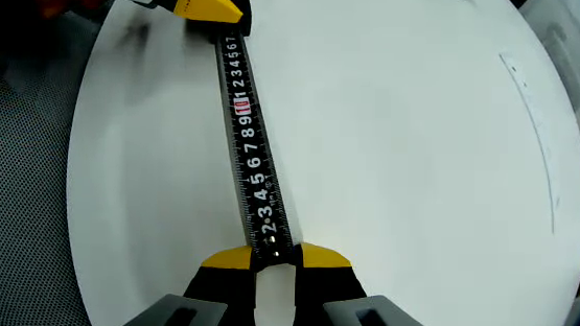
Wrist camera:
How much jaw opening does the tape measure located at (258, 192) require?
2.2 cm
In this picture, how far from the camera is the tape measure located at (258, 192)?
11.5 cm
